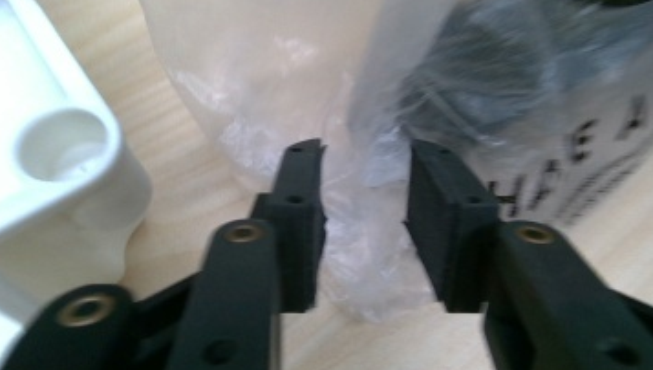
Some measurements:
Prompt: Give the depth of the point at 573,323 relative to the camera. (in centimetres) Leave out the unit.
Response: 5.4

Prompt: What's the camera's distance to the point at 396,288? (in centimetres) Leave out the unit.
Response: 14.8

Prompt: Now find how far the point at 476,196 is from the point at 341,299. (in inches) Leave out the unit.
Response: 3.2

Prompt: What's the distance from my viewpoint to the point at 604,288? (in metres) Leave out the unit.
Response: 0.060

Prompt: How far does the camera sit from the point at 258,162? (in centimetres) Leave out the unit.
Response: 16.2

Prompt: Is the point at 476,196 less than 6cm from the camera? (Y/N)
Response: N

